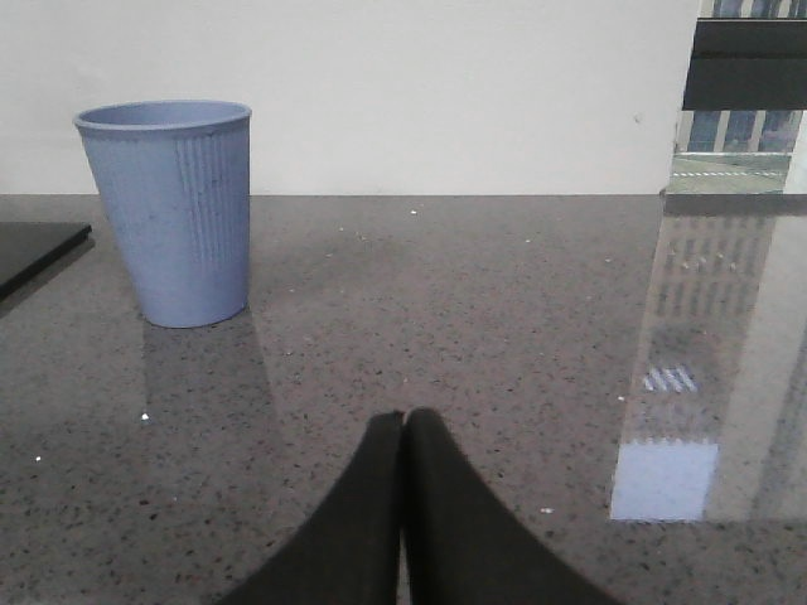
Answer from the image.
Judging from the image, the pale blue ribbed cup is about 123 millimetres long.
Relative to the camera, the pale blue ribbed cup sits at a depth of 295 millimetres.
